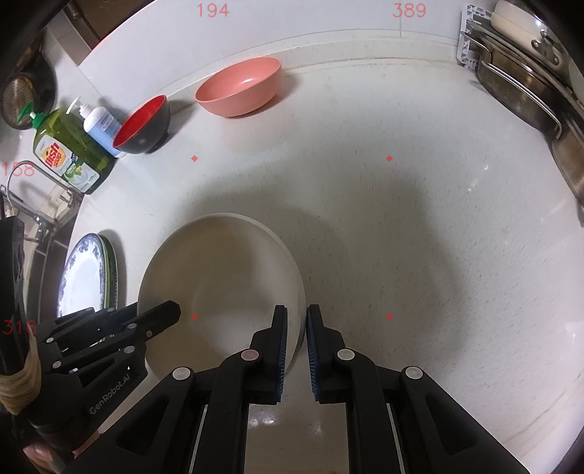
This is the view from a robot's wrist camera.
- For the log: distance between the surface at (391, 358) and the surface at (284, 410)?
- I'd say 8.5cm.
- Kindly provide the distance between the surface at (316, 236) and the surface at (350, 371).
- The distance is about 12.0cm.
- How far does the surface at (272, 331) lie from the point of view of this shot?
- The depth is 9.6cm.
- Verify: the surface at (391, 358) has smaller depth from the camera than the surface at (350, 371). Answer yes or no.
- no
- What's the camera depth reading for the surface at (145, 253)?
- The camera is 21.5cm from the surface at (145, 253).
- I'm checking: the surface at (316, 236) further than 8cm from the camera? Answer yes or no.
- yes
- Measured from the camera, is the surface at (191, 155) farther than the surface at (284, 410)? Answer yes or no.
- yes
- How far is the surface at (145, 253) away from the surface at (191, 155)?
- About 13.9cm.
